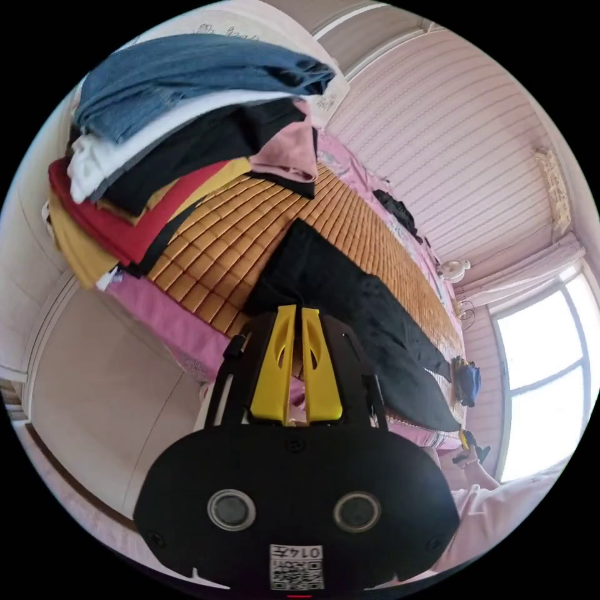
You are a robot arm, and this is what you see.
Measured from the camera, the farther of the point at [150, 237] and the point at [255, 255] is the point at [255, 255].
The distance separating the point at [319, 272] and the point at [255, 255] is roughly 13.6 centimeters.
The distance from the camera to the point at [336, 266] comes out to 40.0 centimeters.
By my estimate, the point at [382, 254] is 61.8 centimeters from the camera.
